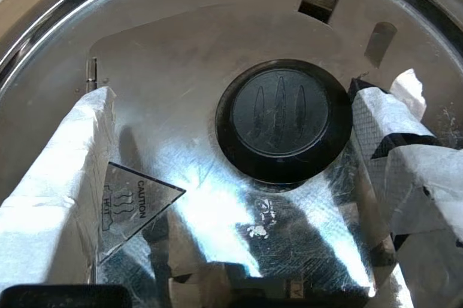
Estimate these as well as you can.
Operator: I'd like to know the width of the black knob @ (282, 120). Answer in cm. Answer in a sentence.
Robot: I'd put it at 3.1 cm.
